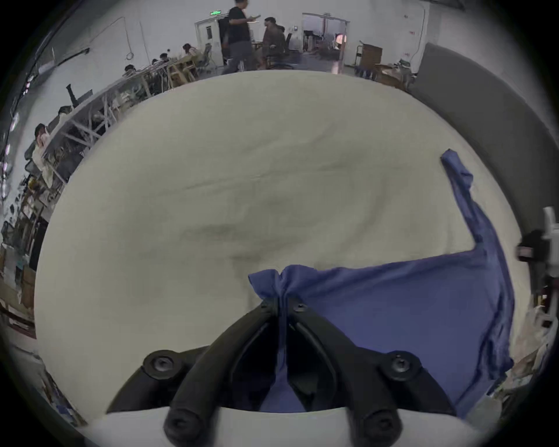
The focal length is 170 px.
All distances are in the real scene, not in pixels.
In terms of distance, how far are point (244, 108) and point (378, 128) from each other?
0.33 metres

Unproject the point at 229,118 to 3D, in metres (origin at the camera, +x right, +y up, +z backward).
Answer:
(-0.116, 0.241, -0.319)

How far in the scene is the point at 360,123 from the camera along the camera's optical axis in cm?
31.5

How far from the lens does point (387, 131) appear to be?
308 mm

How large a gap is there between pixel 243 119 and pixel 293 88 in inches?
11.38

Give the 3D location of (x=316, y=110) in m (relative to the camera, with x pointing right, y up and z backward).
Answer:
(0.090, 0.276, -0.337)

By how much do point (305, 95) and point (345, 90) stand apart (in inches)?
9.10

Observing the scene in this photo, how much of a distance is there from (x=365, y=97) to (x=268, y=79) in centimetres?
39.8

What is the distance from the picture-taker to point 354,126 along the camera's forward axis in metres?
0.30

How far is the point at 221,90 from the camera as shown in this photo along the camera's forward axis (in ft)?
1.51

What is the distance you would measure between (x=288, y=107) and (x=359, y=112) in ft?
0.64

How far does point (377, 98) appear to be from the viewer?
1.511 ft

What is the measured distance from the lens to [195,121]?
1.072 feet

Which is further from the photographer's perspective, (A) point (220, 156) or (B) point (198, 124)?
(B) point (198, 124)

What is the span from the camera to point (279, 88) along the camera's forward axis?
0.44 m

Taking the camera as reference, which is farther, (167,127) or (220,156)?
(167,127)

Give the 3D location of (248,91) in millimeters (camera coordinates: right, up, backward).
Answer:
(-103, 436, -427)

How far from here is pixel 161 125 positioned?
0.34 meters

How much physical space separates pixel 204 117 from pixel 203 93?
0.952 feet

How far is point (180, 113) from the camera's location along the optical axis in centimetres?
37.5
